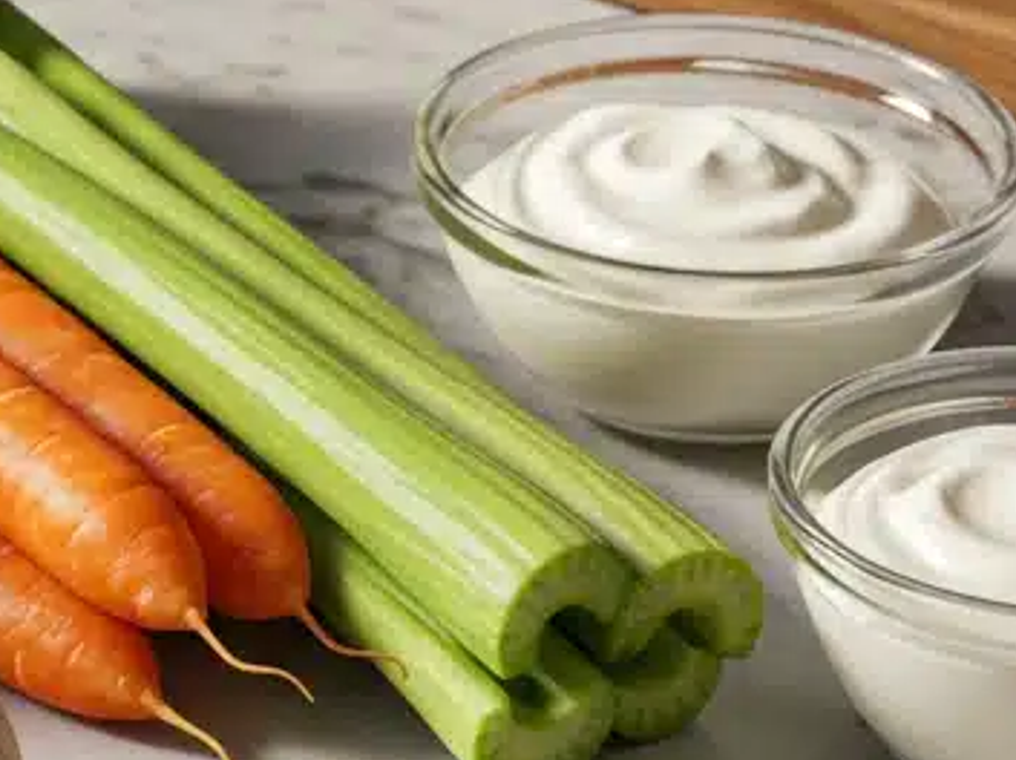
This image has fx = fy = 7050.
Q1. what is distance of point column 896, row 122 to the camera
Give it in metres. Reply in plain English.
A1. From where the picture was taken, point column 896, row 122 is about 1.48 m away.

Q2. How far is the carrot at column 61, row 367 from where the picture was taken? Give it in metres. Reply in plain English.
A2. The range from the camera to the carrot at column 61, row 367 is 1.39 m.

Q3. At what distance from the camera does the glass bowl of cream at column 712, row 208 appear? Give it in metres. Reply in plain English.
A3. Looking through the camera, the glass bowl of cream at column 712, row 208 is about 1.42 m away.

Q4. Would point column 697, row 346 be more than 4 m from the camera in this shot? Yes or no?
A4. no

Q5. What depth would a depth sensor at the camera report for point column 525, row 341? Give it in metres. Reply in plain English.
A5. Relative to the camera, point column 525, row 341 sits at a depth of 1.43 m.

Q6. Along the viewing direction, how far away is point column 764, row 162? Give it in metres. Reply in plain English.
A6. The camera is separated from point column 764, row 162 by 1.43 m.

